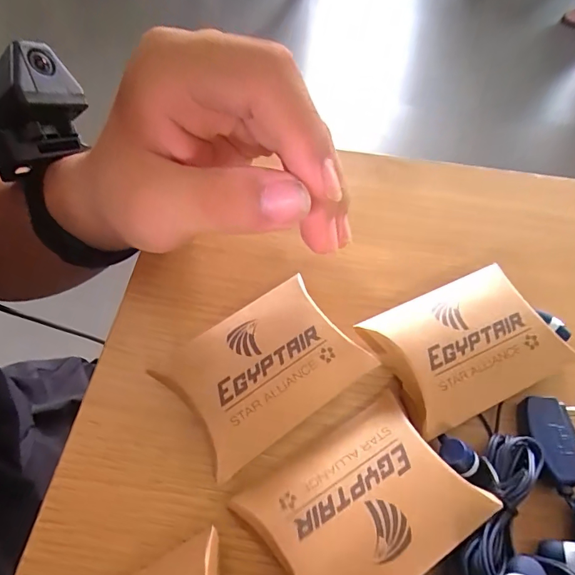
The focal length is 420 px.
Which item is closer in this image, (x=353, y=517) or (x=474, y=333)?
(x=353, y=517)

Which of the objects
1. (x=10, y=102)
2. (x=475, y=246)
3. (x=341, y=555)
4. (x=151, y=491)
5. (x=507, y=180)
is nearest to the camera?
(x=341, y=555)

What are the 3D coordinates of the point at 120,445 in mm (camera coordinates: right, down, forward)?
(-67, 64, 166)

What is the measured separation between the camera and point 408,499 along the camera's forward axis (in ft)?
0.461

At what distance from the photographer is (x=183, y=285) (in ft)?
0.671

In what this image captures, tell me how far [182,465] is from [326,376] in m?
0.067

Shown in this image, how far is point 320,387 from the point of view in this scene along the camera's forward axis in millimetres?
165

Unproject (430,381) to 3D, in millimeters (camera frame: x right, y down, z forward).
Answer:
(57, 37, 167)

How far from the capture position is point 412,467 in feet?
0.481

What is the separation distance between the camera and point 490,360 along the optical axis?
0.565 feet

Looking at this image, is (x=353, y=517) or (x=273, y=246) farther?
(x=273, y=246)

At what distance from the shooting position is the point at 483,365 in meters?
0.172

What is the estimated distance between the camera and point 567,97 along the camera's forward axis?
1.909m

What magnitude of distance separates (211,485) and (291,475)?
0.032 m

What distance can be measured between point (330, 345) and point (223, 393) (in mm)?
47

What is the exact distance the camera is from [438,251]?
0.223 m

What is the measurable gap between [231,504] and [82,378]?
32.2 cm

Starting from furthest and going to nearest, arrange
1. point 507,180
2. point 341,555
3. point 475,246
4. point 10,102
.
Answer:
1. point 507,180
2. point 475,246
3. point 10,102
4. point 341,555

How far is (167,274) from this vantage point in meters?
0.208

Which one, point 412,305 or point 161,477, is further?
point 412,305

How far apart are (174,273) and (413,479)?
5.49 inches

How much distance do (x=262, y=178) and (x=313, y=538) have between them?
116 mm

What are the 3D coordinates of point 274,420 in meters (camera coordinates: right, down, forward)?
(-0.005, 0.051, 0.159)
